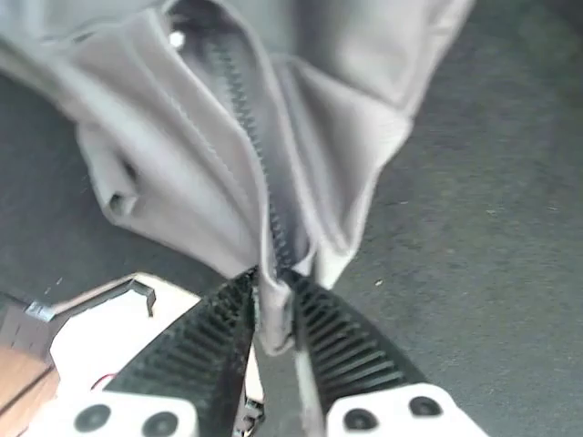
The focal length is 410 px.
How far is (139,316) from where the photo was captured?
0.762 feet

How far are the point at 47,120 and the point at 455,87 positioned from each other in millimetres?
177

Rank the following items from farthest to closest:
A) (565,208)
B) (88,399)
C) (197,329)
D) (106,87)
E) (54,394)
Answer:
(54,394), (565,208), (106,87), (197,329), (88,399)

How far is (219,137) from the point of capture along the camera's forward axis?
0.139 metres

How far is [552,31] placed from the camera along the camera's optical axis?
158 millimetres

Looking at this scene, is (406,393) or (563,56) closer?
(406,393)

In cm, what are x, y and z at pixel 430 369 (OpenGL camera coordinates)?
(7.3, -8.7, -23.9)

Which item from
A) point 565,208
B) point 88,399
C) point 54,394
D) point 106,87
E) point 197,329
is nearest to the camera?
point 88,399

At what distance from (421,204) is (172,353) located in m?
0.136

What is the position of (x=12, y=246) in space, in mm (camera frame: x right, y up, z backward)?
(-153, -14, -215)

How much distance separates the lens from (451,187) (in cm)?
18.8

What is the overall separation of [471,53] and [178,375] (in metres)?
0.155

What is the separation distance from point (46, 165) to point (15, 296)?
0.287ft

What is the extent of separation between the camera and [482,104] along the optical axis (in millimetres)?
171

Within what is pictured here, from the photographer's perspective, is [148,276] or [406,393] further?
[148,276]

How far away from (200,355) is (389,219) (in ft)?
0.411

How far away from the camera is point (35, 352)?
24.8cm

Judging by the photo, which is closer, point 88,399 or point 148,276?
point 88,399

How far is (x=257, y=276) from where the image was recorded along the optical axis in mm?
131

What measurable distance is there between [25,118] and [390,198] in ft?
0.553

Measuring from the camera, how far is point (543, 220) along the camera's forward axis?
0.634 feet

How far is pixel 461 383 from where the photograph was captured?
0.243 meters

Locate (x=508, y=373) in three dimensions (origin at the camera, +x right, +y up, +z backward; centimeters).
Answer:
(11.7, -8.9, -23.7)
